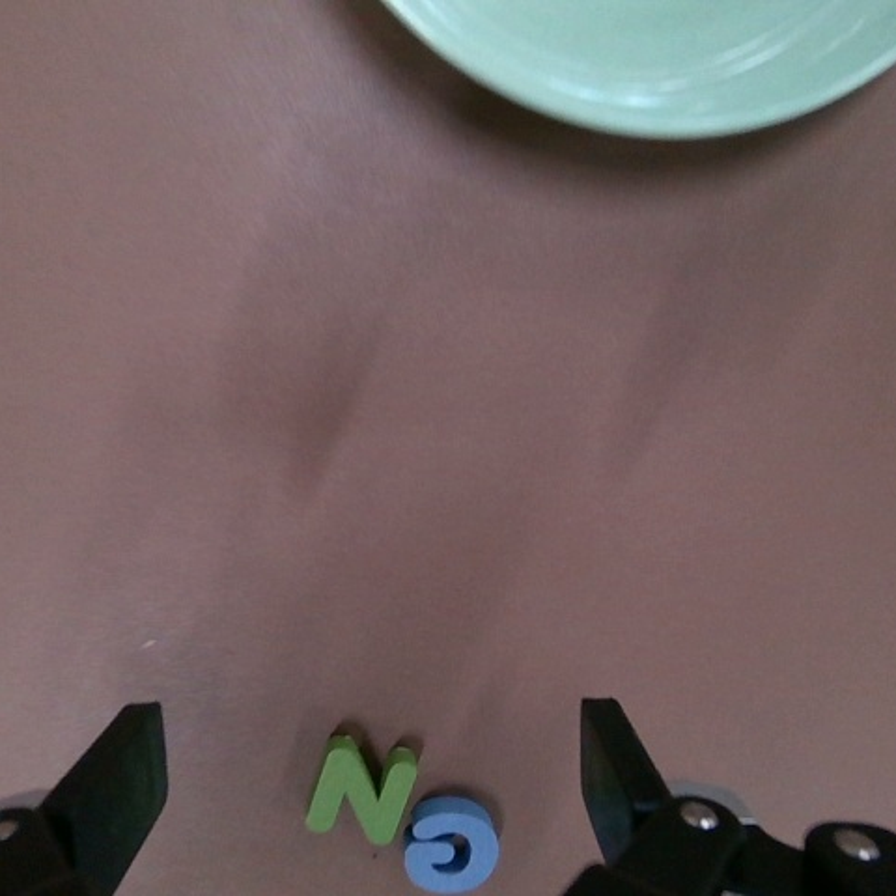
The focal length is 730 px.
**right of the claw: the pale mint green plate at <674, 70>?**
yes

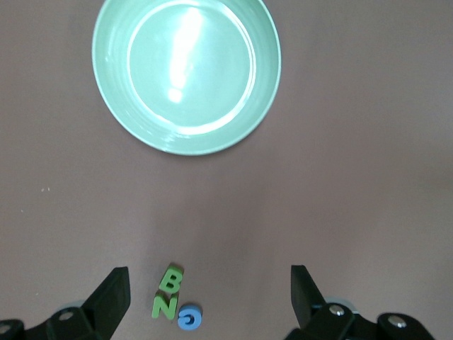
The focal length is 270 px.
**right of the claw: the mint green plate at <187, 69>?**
no

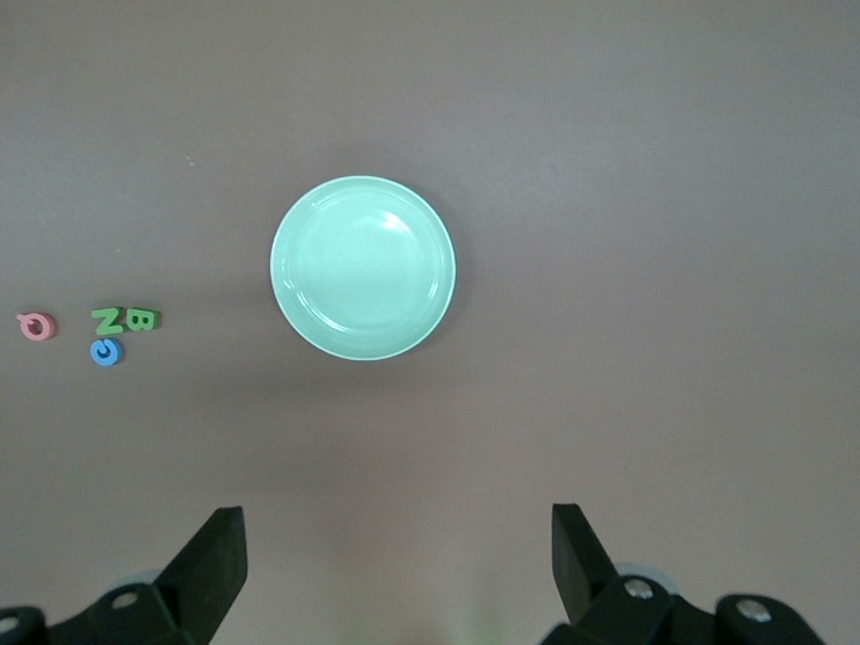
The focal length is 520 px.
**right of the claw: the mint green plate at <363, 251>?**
no

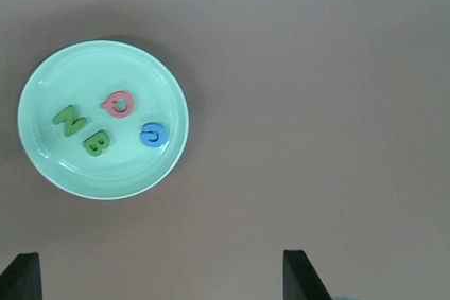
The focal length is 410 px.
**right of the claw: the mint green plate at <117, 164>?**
no

